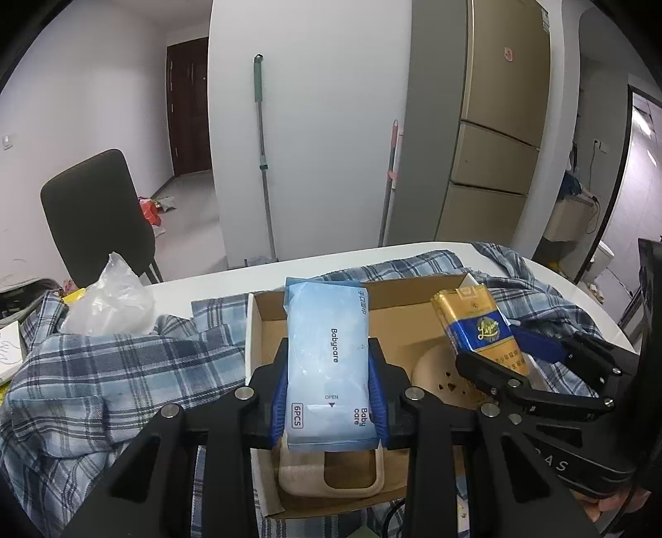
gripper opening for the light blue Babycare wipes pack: 3.3 centimeters.
